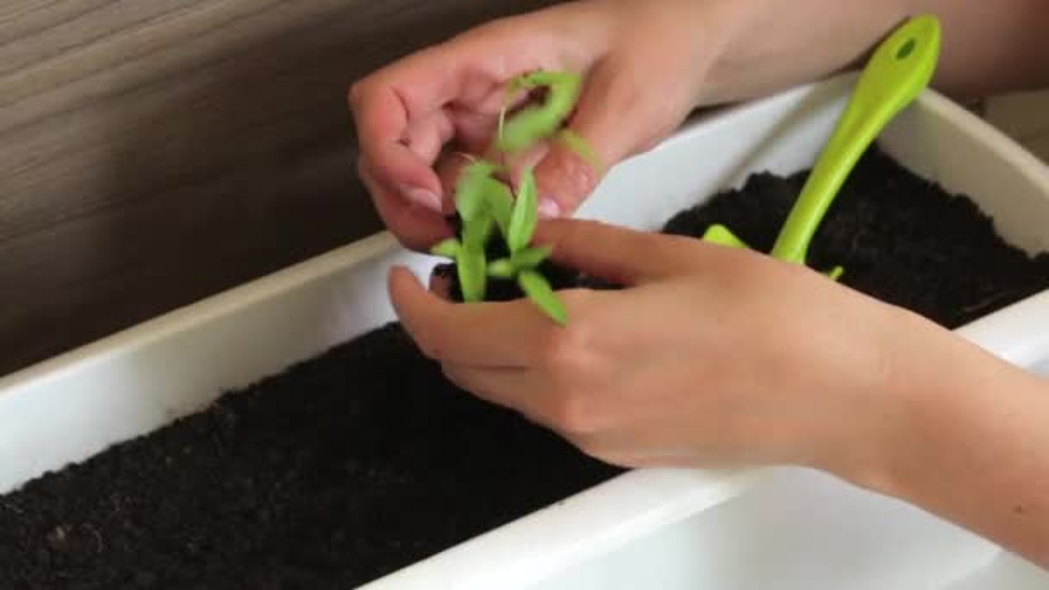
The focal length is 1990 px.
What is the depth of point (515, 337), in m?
0.598
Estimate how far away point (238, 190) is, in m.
0.774
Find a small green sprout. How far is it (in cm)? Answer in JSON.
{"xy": [508, 206], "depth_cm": 61.6}
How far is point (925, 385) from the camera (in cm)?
58.9
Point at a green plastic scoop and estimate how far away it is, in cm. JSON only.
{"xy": [856, 130], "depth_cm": 75.5}
